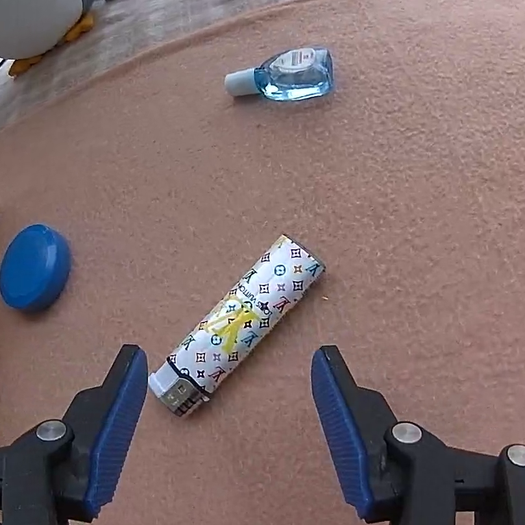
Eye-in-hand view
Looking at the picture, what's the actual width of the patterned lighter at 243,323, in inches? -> 0.9
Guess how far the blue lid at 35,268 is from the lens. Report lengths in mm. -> 197
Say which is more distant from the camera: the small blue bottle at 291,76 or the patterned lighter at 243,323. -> small blue bottle
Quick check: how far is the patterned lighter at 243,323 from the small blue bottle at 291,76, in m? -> 0.118
